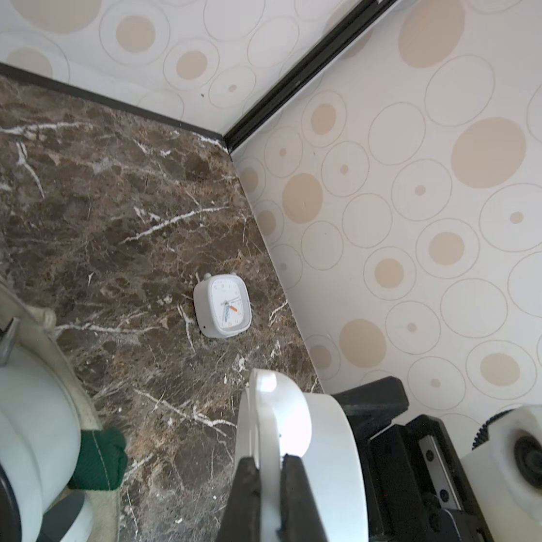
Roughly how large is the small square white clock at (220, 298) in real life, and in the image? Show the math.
Real span ≈ 9.3 cm
Edge pixels: (217, 274), (227, 337)
Span in pixels = √((227 − 217)² + (337 − 274)²) = 64 px
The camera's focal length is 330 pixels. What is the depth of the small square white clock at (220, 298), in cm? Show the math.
Distance = focal length × real span ÷ span in pixels = 330 × 9.3 ÷ 64 = 48.0 cm
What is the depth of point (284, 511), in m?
0.07
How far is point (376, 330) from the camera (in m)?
0.70
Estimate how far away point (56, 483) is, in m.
0.16
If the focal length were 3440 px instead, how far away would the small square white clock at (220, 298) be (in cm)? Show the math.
Distance = focal length × real span ÷ span in pixels = 3440 × 9.3 ÷ 64 = 499.9 cm
